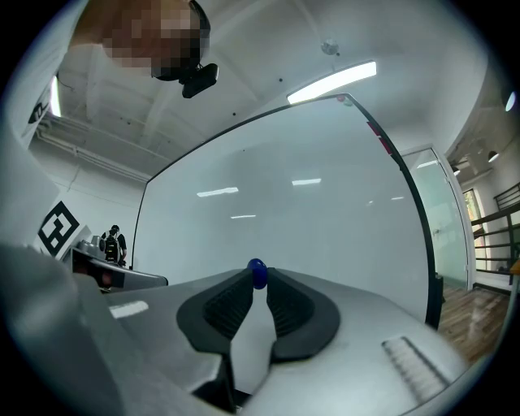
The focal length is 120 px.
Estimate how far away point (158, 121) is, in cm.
191.6
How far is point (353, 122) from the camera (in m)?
0.247
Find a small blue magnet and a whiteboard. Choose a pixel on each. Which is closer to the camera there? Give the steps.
Small blue magnet: at (257, 273), depth ≈ 9.5 cm
Whiteboard: at (308, 210), depth ≈ 23.3 cm
Depths: 9.5 < 23.3
Closer to the camera: small blue magnet
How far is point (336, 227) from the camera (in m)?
0.203
